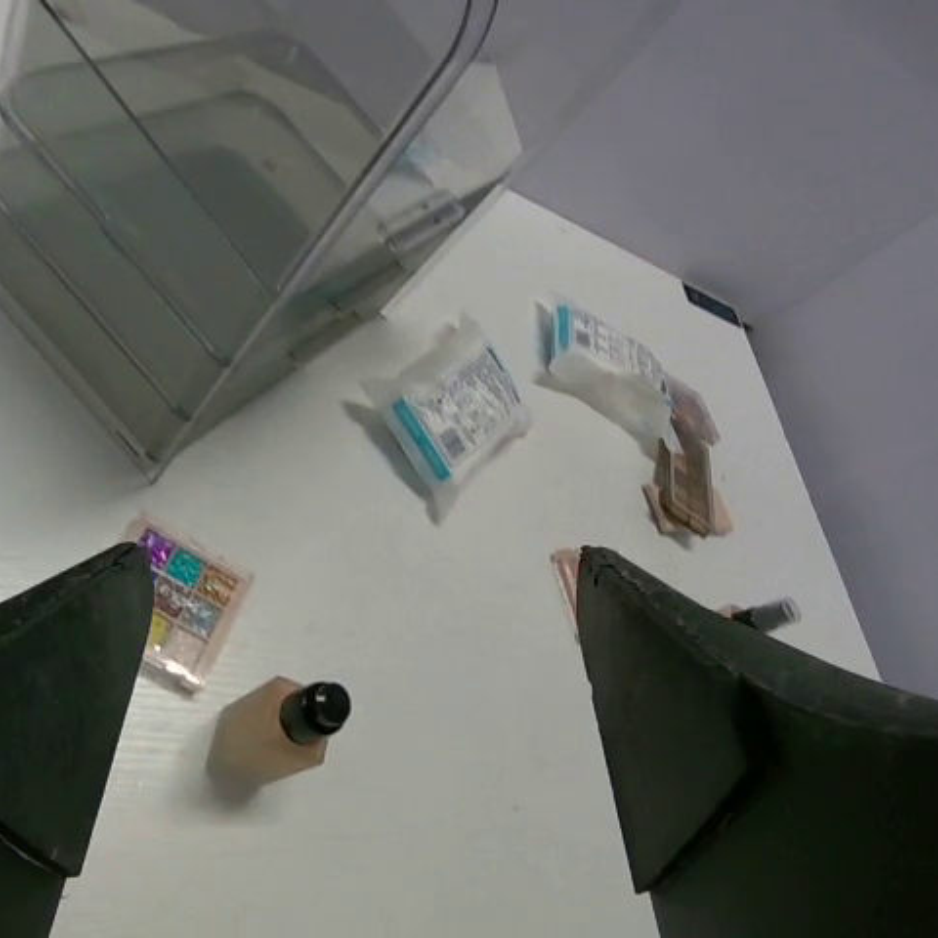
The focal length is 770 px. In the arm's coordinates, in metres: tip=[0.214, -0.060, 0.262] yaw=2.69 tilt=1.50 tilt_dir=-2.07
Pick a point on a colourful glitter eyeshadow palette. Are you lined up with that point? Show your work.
Colourful glitter eyeshadow palette: at (200, 591)
Going straight down, the gripper lands at: (40, 793)
Gap right in the picture ≈ 0.053 m
Gap up in the picture ≈ 0.107 m
Picture right, in the arm's axes = (cos(yaw), sin(yaw)) = (cos(2.69), sin(2.69)) = (-0.900, 0.436)
Picture up, in the arm's axes = (-sin(yaw), cos(yaw)) = (-0.436, -0.900)
Move = gap right · picture right + gap up · picture up = 0.053 · (-0.900, 0.436) + 0.107 · (-0.436, -0.900) = (-0.094, -0.073) m
Goal = tip + move = (0.214, -0.060) + (-0.094, -0.073) = (0.120, -0.133) m
Length of the move = √((-0.094)² + (-0.073)²) = 0.119 m
Lined up (within 0.02 m)? 0.119 ≥ 0.02, so no
